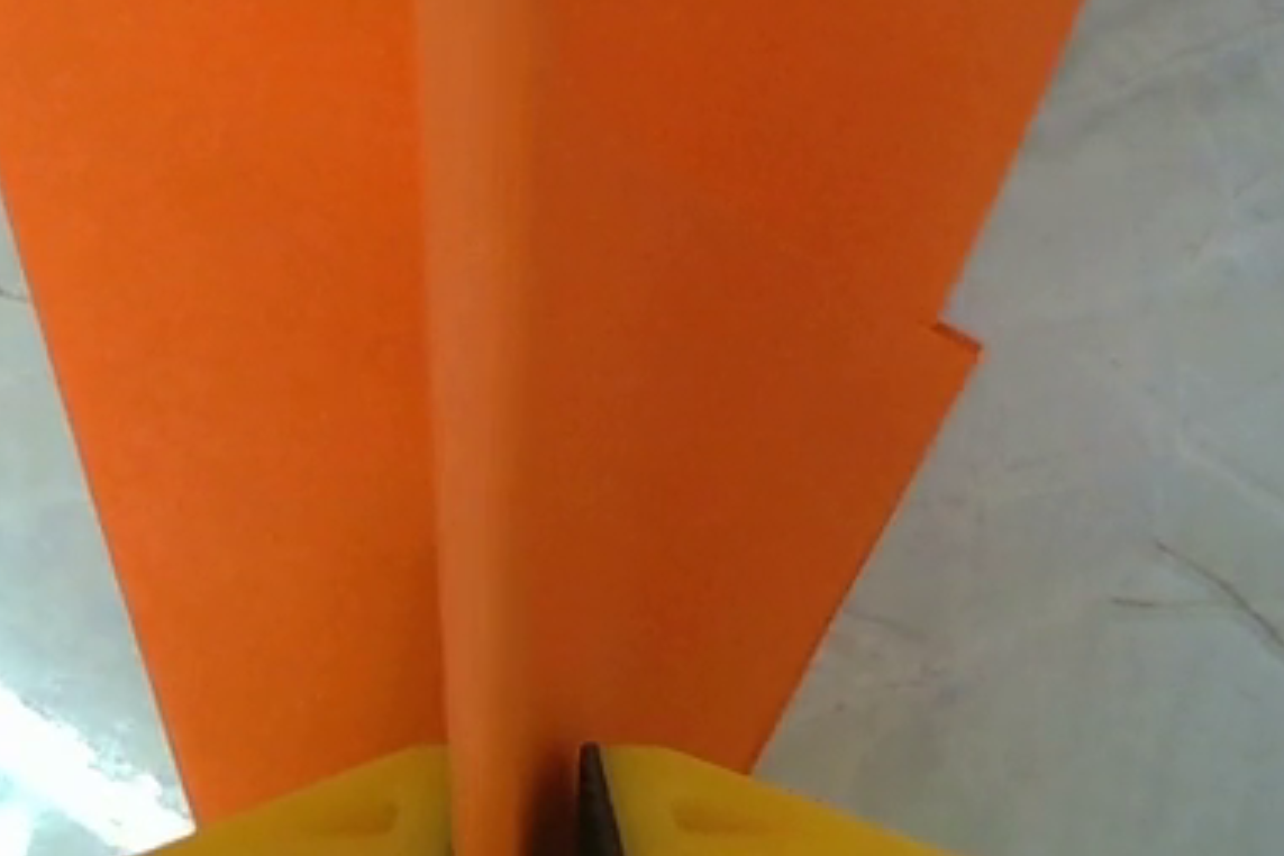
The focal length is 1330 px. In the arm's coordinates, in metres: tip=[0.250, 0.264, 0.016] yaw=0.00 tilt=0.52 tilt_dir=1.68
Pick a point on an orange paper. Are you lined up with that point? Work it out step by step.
Orange paper: pixel (601, 8)
Where the gripper would land: (538, 814)
Offset right in the picture: about 0.005 m
Offset up in the picture: about 0.057 m
Picture right, in the arm's axes = (cos(yaw), sin(yaw)) = (cos(0.00), sin(0.00)) = (1.000, 0.000)
Picture up, in the arm's axes = (-sin(yaw), cos(yaw)) = (0.000, 1.000)
Move = offset right * picture right + offset up * picture up = 0.005 * (1.000, 0.000) + 0.057 * (0.000, 1.000) = (0.005, 0.057) m
Goal = tip + move = (0.250, 0.264) + (0.005, 0.057) = (0.255, 0.321) m
Distance to move = sqrt(0.005^2 + 0.057^2) = 0.057 m
Lined up (within 0.02 m)? 0.057 >= 0.02, so no
